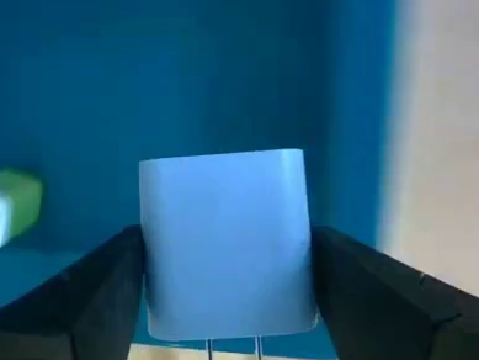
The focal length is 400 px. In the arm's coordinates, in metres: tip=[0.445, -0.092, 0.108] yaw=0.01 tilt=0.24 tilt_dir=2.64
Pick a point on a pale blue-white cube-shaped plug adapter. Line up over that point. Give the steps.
Pale blue-white cube-shaped plug adapter: at (225, 242)
Where the gripper would land: (235, 248)
Error right in the image ≈ -0.001 m
Error up in the image ≈ 0.007 m
Image right, in the arm's axes = (cos(yaw), sin(yaw)) = (cos(0.01), sin(0.01)) = (1.000, 0.010)
Image up, in the arm's axes = (-sin(yaw), cos(yaw)) = (-0.010, 1.000)
Move = error right × image right + error up × image up = -0.001 × (1.000, 0.010) + 0.007 × (-0.010, 1.000) = (-0.001, 0.007) m
New position = tip + move = (0.445, -0.092) + (-0.001, 0.007) = (0.444, -0.085) m
Length of the move = √((-0.001)² + 0.007²) = 0.007 m
Already lined up (within 0.02 m)? 0.007 < 0.02, so yes
